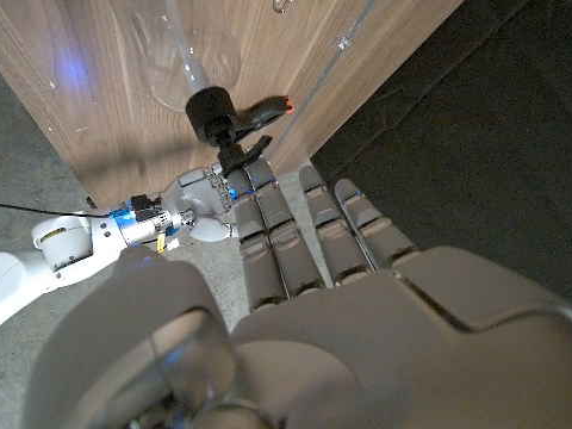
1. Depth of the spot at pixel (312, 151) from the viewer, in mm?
833 millimeters
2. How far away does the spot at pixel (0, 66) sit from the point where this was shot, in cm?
22.5 centimeters
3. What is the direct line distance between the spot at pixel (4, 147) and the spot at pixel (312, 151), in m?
1.124 meters
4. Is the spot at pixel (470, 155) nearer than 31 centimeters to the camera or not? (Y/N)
N
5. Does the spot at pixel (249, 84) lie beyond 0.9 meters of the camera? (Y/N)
N
